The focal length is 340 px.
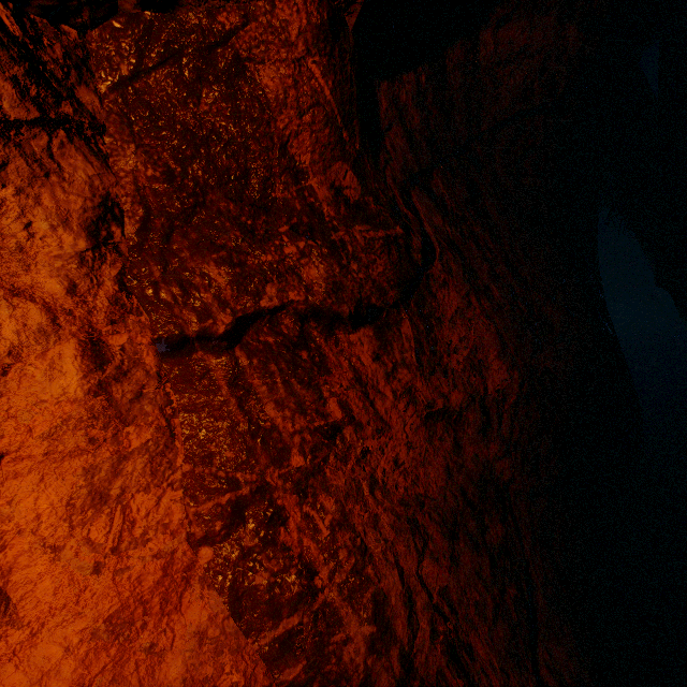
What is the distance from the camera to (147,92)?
1.20 meters

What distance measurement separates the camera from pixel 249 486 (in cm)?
122

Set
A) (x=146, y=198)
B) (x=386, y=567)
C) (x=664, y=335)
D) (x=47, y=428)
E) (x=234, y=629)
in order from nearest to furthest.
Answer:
(x=47, y=428), (x=234, y=629), (x=146, y=198), (x=386, y=567), (x=664, y=335)

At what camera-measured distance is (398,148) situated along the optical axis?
6.58 ft

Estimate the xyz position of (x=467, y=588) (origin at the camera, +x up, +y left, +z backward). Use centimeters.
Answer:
(-114, -57, -159)

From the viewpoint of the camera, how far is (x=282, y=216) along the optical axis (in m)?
1.45

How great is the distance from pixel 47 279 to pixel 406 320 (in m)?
1.38

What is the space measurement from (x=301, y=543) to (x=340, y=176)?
4.86 ft

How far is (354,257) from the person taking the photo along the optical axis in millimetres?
1572

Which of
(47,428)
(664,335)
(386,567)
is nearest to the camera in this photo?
(47,428)

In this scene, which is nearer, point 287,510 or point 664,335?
point 287,510

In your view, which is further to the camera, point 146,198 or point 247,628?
point 146,198

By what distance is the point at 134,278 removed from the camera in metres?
1.26

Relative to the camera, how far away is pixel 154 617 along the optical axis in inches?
42.1

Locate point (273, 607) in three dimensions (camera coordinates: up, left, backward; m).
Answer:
(-0.90, 0.24, -1.17)

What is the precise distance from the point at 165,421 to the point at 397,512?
1023 mm

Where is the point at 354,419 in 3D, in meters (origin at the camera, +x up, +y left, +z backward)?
(-0.33, -0.05, -1.48)

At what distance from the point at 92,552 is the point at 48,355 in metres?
0.61

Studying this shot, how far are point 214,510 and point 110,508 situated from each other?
0.31 metres

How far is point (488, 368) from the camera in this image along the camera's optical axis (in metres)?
2.04

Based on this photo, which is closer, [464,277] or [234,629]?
[234,629]

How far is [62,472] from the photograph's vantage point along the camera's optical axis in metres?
1.02

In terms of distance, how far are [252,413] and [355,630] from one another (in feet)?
2.82
